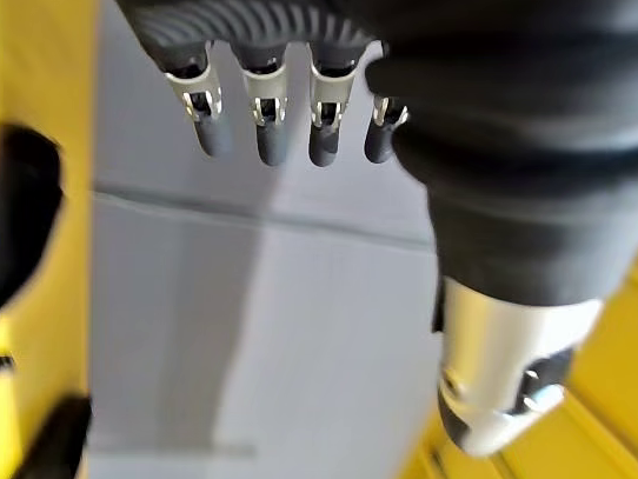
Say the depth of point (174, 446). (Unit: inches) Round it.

37 in

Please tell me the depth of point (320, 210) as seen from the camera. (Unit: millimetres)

771 mm

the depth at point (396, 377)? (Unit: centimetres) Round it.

103 cm

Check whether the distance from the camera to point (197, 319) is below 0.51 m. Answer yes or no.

no

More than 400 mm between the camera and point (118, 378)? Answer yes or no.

yes

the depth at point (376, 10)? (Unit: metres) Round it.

0.09 m

